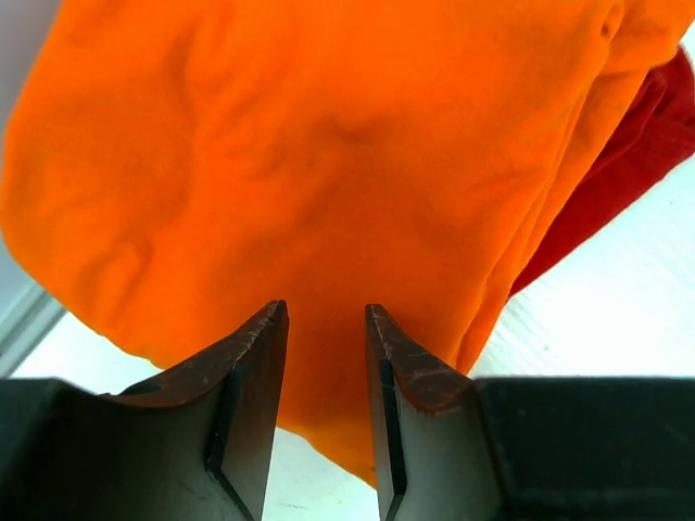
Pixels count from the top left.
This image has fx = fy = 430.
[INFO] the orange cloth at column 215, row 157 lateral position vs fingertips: Left: 4.4 cm
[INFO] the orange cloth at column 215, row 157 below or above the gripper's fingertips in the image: Above
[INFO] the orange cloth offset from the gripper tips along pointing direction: 5.7 cm
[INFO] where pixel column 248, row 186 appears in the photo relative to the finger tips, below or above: Above
